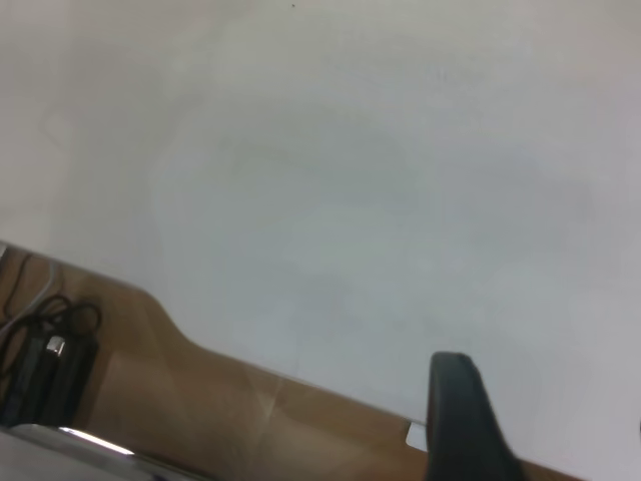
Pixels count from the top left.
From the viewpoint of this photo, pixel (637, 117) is 45.5 cm away.
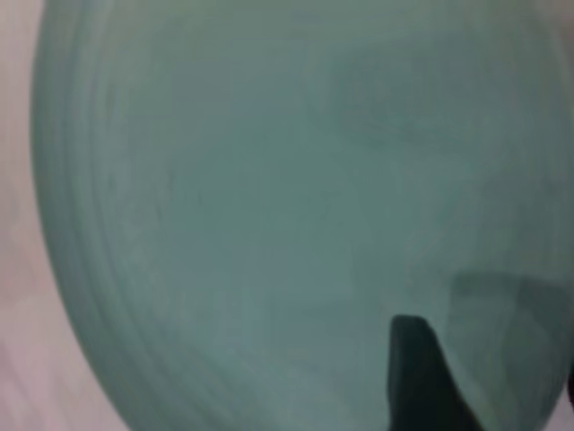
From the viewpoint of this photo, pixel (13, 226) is 30.4 cm away.
